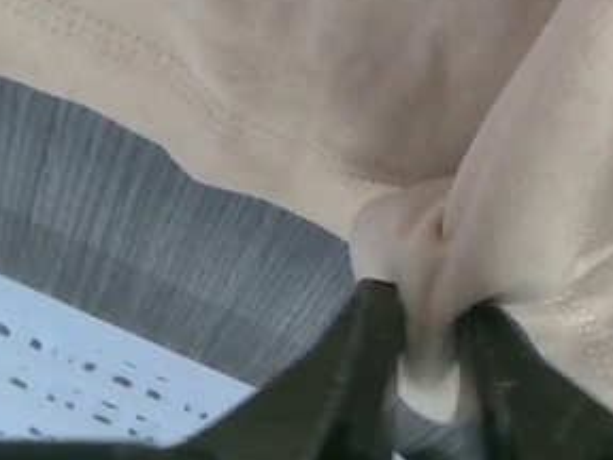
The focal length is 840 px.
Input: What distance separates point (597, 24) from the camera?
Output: 0.111m
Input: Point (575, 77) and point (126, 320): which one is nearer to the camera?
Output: point (575, 77)
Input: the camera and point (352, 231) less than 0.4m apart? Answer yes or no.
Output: yes
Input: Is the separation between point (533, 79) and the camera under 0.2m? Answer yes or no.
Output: yes
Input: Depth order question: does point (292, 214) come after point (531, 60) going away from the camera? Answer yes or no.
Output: yes
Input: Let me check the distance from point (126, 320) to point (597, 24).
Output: 0.180m
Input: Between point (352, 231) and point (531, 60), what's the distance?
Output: 0.065m
